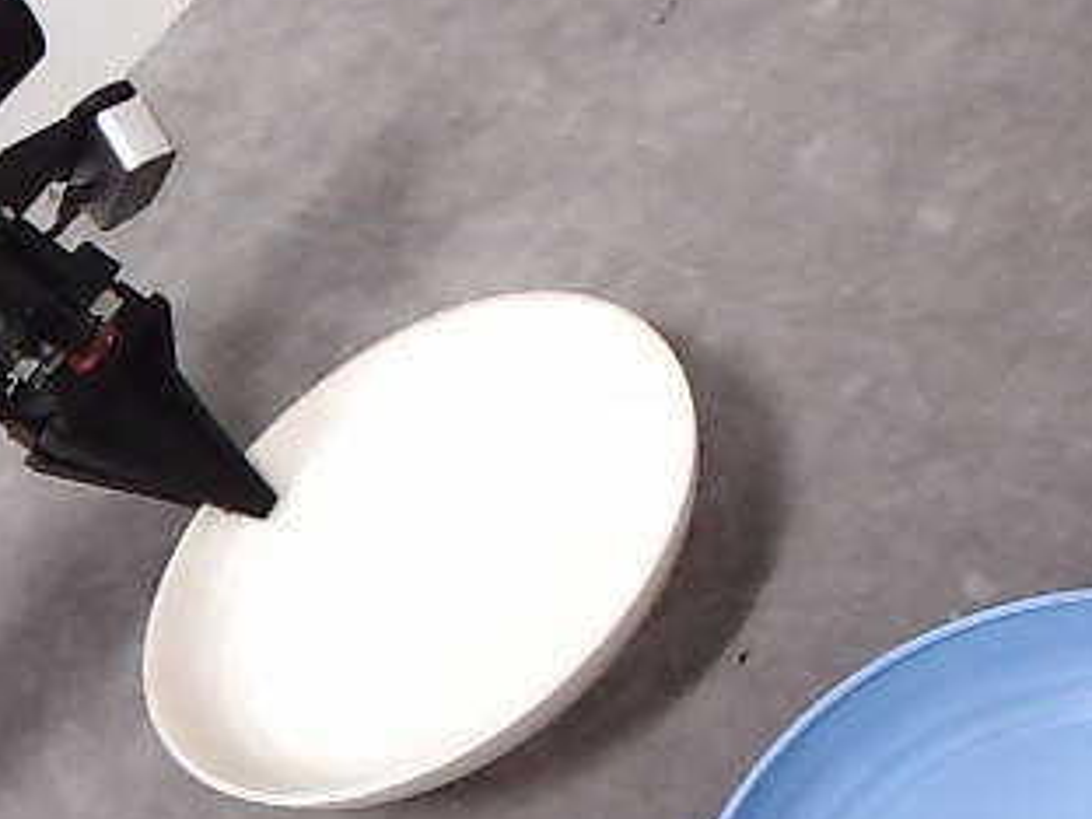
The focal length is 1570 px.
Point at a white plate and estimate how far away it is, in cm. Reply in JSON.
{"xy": [463, 554], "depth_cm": 50.0}
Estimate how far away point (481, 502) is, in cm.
51.0
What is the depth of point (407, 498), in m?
0.526
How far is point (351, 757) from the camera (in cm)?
46.6
